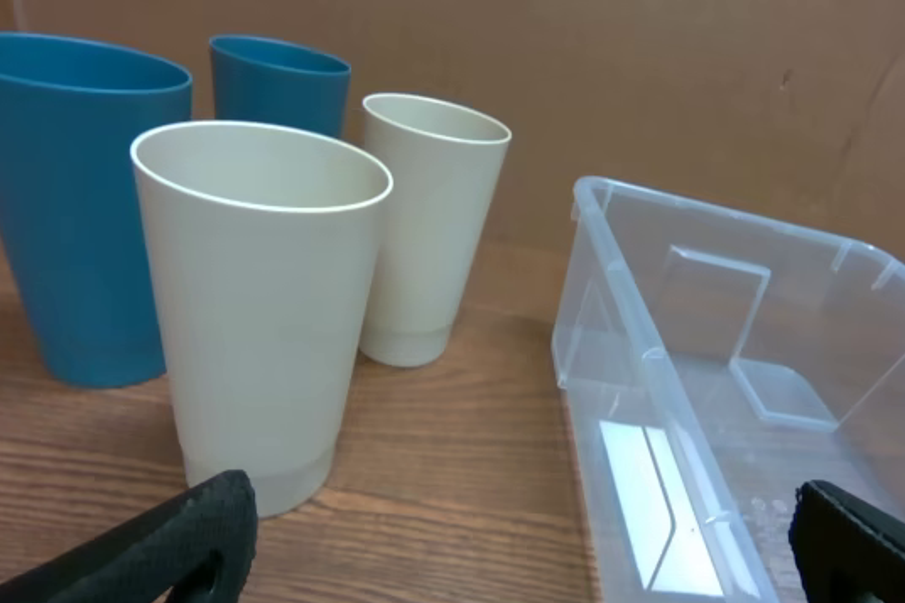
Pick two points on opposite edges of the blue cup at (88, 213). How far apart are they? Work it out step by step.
True size ≈ 18.0 cm
Edge pixels: (88, 41), (88, 385)
Size in the image = 385 - 41 = 344 px
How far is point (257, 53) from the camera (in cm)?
37.5
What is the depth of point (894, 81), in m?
0.556
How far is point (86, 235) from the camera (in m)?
0.254
